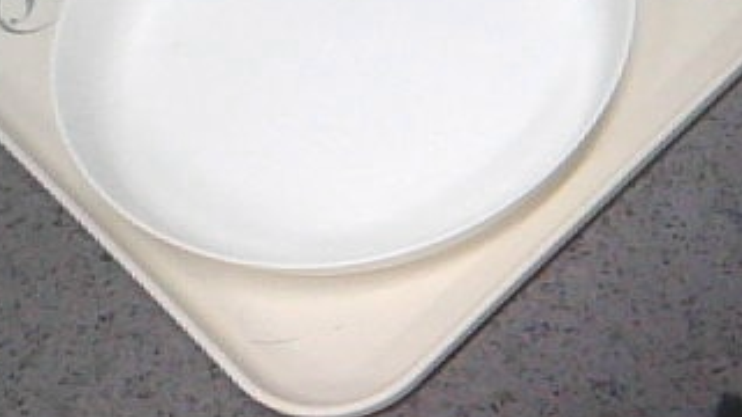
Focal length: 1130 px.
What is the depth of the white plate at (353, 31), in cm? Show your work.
Real span ≈ 18.2 cm
Edges: (56, 40), (629, 40)
Apparent span = 629 - 56 = 573 px
Depth = focal length × real span / apparent span = 1130 × 18.2 / 573 = 35.9 cm
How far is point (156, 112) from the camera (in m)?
0.367
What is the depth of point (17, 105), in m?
0.377
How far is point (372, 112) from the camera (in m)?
0.357
